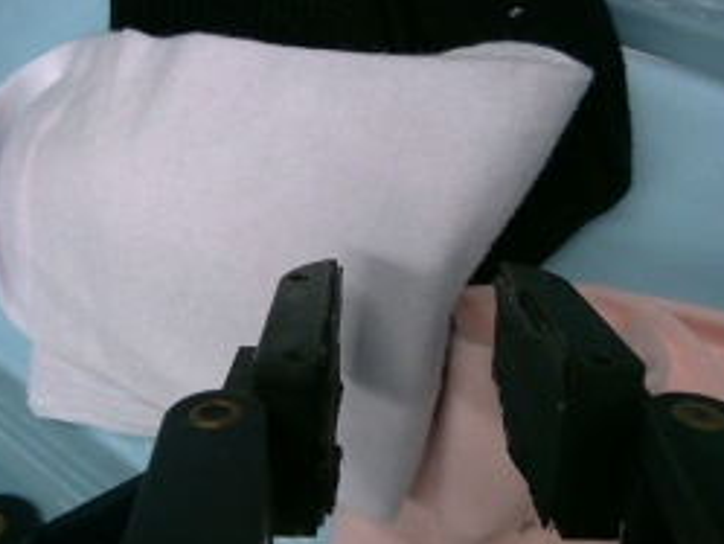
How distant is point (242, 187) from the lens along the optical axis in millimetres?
118

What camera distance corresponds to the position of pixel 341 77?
0.358ft

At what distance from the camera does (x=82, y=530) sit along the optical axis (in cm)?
6.3

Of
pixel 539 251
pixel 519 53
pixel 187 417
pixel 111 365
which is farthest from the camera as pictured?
pixel 111 365

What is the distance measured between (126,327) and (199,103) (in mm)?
52

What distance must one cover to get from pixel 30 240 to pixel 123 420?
0.050m

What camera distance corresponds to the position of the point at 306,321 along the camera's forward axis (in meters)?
0.080

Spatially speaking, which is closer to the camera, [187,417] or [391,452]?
[187,417]

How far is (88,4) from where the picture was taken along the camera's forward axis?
0.181m

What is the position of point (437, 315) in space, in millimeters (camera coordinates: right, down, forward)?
(13, 7, 108)

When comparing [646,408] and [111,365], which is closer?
[646,408]

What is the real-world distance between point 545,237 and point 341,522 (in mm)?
72

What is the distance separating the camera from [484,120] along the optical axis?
103mm

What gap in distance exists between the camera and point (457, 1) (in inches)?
4.54

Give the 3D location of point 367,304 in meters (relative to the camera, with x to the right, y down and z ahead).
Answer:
(0.001, 0.006, 0.110)

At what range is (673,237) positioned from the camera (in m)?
0.127

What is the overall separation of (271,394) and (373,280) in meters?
0.042

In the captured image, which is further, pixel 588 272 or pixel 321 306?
pixel 588 272

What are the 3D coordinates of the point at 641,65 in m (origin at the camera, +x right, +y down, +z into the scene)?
(0.058, -0.043, 0.130)

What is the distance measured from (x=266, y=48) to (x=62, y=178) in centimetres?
5.8

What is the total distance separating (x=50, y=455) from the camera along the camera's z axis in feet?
0.582

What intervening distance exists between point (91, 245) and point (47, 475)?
0.263 ft

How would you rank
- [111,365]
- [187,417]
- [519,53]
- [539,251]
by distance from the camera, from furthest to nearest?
[111,365] → [539,251] → [519,53] → [187,417]
